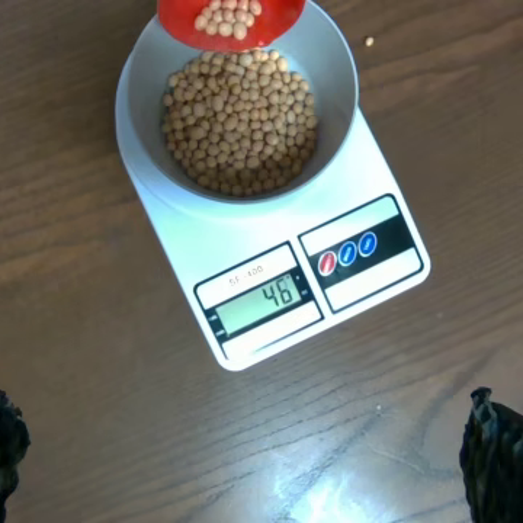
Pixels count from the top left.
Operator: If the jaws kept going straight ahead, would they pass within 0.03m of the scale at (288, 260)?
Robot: no
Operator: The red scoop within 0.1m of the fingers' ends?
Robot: no
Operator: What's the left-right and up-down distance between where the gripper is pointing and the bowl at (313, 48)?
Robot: 0.04m to the right; 0.06m up
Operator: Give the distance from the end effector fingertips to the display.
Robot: 0.21m
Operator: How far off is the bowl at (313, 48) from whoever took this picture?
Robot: 0.27m
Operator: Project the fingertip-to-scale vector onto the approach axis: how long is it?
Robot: 0.20m
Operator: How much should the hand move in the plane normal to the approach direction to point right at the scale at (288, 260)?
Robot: 0.03m to the right; 0.06m down
